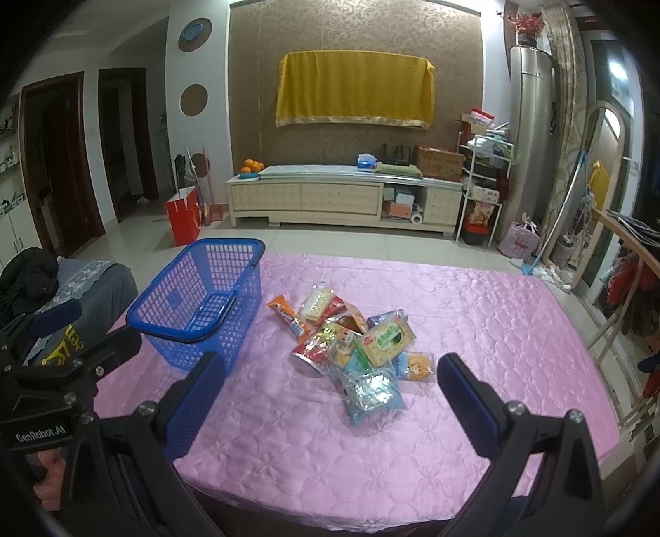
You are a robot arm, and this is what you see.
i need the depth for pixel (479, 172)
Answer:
136.2 cm
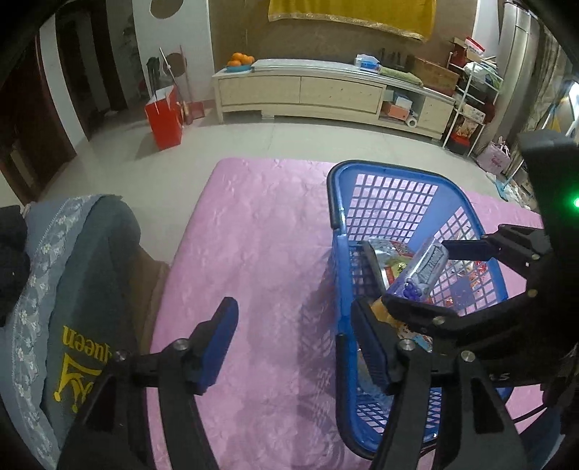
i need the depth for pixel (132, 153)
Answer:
120.7 cm
